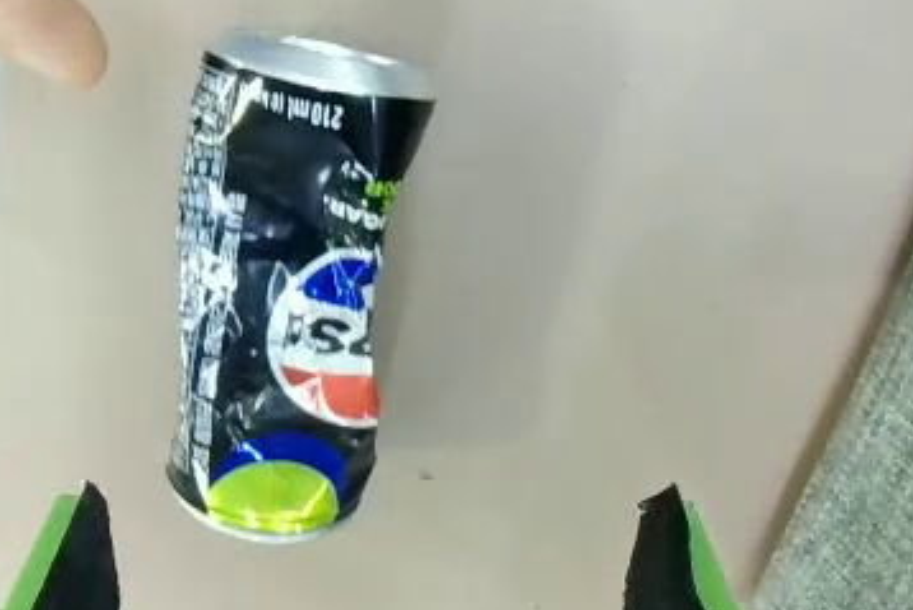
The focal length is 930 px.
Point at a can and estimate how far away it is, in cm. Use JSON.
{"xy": [307, 128], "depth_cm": 18.2}
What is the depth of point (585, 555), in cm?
25.1
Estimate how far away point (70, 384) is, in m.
0.268
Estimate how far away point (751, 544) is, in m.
0.239
